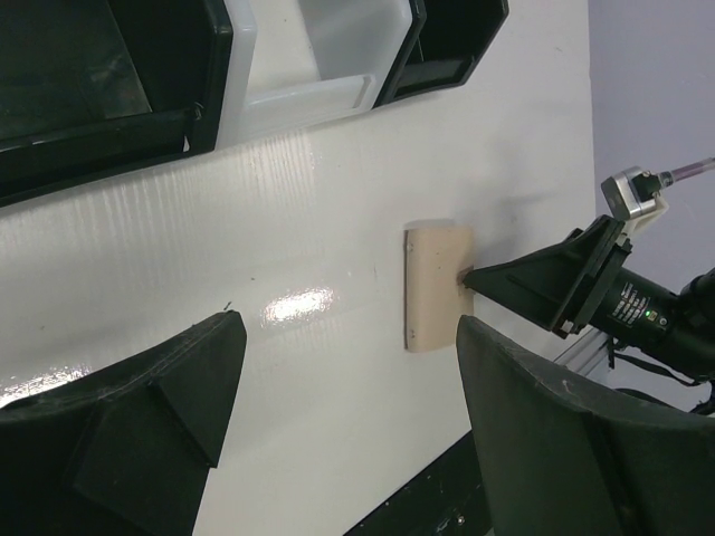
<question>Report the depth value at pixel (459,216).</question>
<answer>Somewhere near 42 centimeters.</answer>
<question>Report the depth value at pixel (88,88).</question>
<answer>Somewhere near 20 centimeters.</answer>
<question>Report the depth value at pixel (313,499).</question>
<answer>Somewhere near 31 centimeters.</answer>
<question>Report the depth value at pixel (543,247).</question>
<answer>Somewhere near 56 centimeters.</answer>
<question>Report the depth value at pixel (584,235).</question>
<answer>Somewhere near 33 centimeters.</answer>
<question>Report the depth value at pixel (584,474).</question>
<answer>Somewhere near 6 centimeters.</answer>
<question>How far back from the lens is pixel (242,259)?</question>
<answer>I'd estimate 26 centimeters.</answer>
